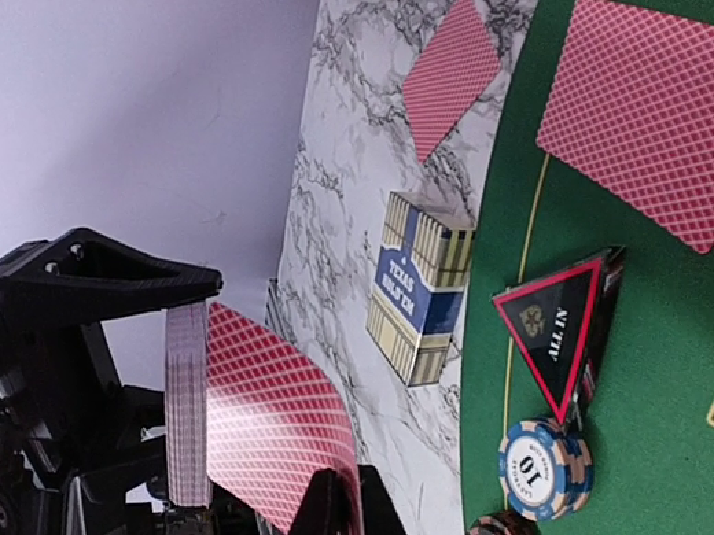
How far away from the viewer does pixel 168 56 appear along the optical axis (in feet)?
1.602

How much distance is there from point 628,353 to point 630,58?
9.8 centimetres

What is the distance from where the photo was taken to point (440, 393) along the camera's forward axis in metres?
0.253

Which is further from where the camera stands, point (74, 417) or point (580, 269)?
point (74, 417)

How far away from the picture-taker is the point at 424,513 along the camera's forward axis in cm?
26.1

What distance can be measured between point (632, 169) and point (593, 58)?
45mm

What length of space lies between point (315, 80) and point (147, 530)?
3.677 m

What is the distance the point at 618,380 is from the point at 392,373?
0.184 m

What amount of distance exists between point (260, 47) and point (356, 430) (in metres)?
0.437

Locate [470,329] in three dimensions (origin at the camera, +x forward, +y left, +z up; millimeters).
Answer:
(225, -55, -31)

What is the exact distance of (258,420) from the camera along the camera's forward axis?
12.2cm

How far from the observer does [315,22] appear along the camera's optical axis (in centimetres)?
51.8

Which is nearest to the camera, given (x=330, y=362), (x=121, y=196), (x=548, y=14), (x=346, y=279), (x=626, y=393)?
(x=626, y=393)

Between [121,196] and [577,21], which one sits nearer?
[577,21]

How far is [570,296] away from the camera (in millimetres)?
151

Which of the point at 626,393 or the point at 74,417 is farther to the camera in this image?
the point at 74,417

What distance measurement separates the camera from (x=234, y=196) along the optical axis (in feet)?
2.004

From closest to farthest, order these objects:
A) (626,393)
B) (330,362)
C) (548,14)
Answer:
(626,393) < (548,14) < (330,362)

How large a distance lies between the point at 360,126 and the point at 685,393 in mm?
305

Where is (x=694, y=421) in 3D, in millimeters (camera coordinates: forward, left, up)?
(111, -99, -46)

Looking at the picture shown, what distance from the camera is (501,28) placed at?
196mm

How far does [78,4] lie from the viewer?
417 millimetres

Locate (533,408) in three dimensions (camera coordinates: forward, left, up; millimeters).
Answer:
(180, -72, -58)
